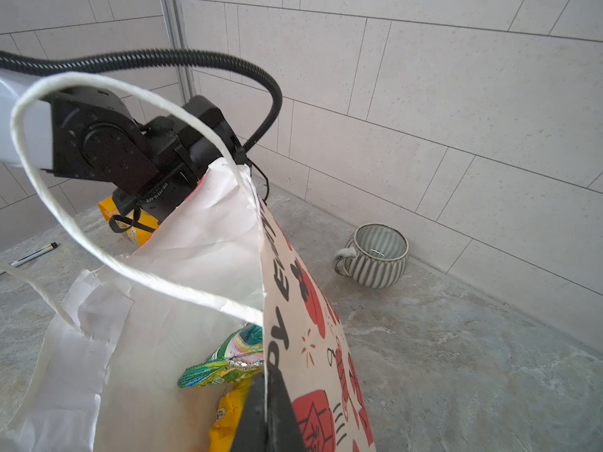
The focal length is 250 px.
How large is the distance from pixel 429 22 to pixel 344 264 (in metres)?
0.33

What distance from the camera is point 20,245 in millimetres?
446

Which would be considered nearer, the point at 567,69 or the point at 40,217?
the point at 567,69

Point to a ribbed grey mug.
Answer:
(375, 254)

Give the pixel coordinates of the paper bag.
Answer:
[192, 274]

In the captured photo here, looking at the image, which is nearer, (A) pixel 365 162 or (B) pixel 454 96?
(B) pixel 454 96

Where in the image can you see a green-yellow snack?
(227, 364)

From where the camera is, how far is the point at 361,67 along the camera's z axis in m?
0.45

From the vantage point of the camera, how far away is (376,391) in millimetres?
348

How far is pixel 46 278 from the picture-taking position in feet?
1.31

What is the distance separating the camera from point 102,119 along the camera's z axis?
0.18 metres

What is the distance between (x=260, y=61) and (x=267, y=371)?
1.953 ft

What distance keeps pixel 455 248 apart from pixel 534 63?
26.6cm

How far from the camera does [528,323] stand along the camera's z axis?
45.4cm

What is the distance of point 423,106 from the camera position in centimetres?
42.7

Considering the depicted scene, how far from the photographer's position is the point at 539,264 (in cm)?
44.3

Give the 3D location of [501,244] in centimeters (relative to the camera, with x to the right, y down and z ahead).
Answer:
(31.6, 3.0, 45.9)

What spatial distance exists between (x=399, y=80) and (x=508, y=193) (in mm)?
224

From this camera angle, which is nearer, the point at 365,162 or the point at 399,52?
the point at 399,52

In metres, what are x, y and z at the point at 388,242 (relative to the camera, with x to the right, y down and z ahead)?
(0.151, 0.031, 0.478)
